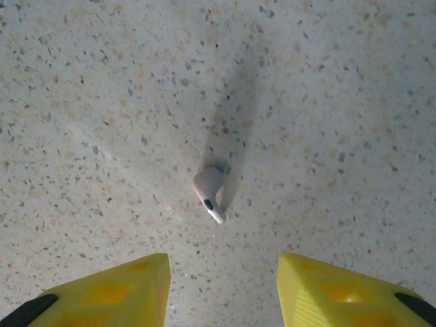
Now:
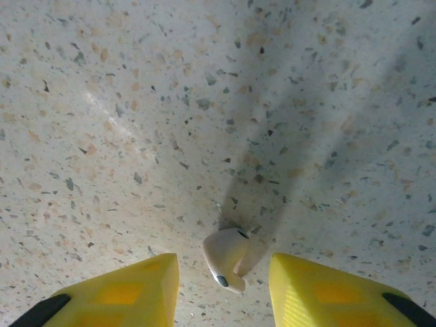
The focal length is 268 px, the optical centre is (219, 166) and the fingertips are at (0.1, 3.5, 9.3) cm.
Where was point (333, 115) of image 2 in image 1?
[265, 82]
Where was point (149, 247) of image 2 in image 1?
[153, 195]
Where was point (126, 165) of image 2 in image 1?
[135, 131]
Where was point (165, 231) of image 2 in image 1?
[165, 180]
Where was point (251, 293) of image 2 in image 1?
[232, 227]
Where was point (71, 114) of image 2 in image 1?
[98, 97]
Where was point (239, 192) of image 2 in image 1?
[213, 142]
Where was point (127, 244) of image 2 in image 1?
[137, 195]
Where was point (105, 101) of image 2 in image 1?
[121, 85]
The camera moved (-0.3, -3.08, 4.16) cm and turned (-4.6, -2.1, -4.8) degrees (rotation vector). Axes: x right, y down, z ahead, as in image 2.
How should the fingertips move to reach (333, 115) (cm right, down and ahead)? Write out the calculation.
Same point in image 1: (265, 82)
Lens distortion: small
Corrected for the turn = (265, 82) rotated by (4.6, 2.1, 4.8) degrees = (285, 62)
Shift in y = 62 - 115 = -53 px
Pixels from centre = 62 - 166 = -104 px
Depth = (focal length * move down - pixels from centre * move ahead) / shift = (268 * (-3.08) - (-104) * 4.16) / (-53) = (-825.44 - (-432.64)) / (-53) = -392.8 / (-53) = 7.4 cm
Right of the camera = (x - centre x) * depth / focal length = (333 - 219) * 7.4 / 268 = 3.1 cm
Down from the camera = (y - centre y) * depth / focal length = (115 - 166) * 7.4 / 268 = -1.4 cm
Offset = (right, down, depth) - fingertips = (3.1, -1.4, 7.4) - (0.1, 3.5, 9.3) = (3.0, -4.9, -1.9) cm
Would the fingertips close on that exact spot? no
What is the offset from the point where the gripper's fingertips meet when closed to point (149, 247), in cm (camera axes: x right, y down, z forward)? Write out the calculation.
Same point in image 1: (153, 195)
Lens distortion: small
Corrected for the turn = (153, 195) rotated by (4.6, 2.1, 4.8) degrees = (162, 168)
Shift in y = 168 - 247 = -79 px
Pixels from centre = 168 - 166 = 2 px
Depth = (focal length * move down - pixels from centre * move ahead) / shift = (268 * (-3.08) - 2 * 4.16) / (-79) = (-825.44 - 8.32) / (-79) = -833.76 / (-79) = 10.6 cm
Right of the camera = (x - centre x) * depth / focal length = (149 - 219) * 10.6 / 268 = -2.8 cm
Down from the camera = (y - centre y) * depth / focal length = (247 - 166) * 10.6 / 268 = 3.2 cm
Offset = (right, down, depth) - fingertips = (-2.8, 3.2, 10.6) - (0.1, 3.5, 9.3) = (-2.9, -0.3, 1.3) cm
Would the fingertips close on that exact spot? maybe
